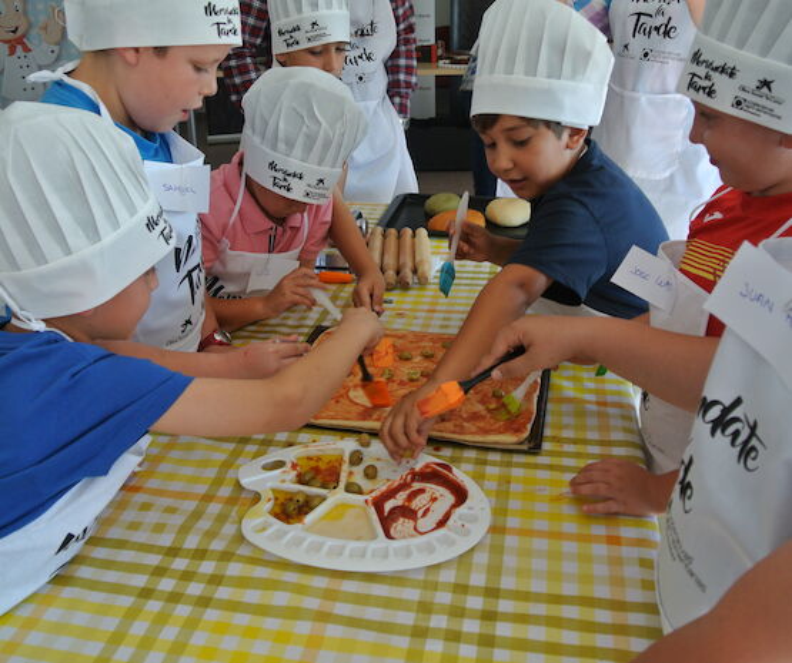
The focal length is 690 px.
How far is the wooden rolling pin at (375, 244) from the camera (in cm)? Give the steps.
Edge pixels: (378, 226), (376, 264)
True span: about 9.3 cm
Apparent span = sqrt((378 - 376)^2 + (264 - 226)^2) = 38 px
Depth = focal length * true span / apparent span = 690 * 9.3 / 38 = 168.9 cm
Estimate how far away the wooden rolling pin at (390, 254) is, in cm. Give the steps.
Edge pixels: (391, 228), (389, 287)
True span: about 13.5 cm
Apparent span = sqrt((391 - 389)^2 + (287 - 228)^2) = 59 px
Depth = focal length * true span / apparent span = 690 * 13.5 / 59 = 157.9 cm
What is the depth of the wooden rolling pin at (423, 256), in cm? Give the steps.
Edge pixels: (423, 228), (424, 285)
True span: about 13.0 cm
Apparent span = sqrt((424 - 423)^2 + (285 - 228)^2) = 57 px
Depth = focal length * true span / apparent span = 690 * 13.0 / 57 = 157.4 cm
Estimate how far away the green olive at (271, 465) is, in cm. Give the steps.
Edge pixels: (261, 468), (285, 463)
True span: about 3.4 cm
Apparent span = sqrt((285 - 261)^2 + (468 - 463)^2) = 25 px
Depth = focal length * true span / apparent span = 690 * 3.4 / 25 = 93.8 cm
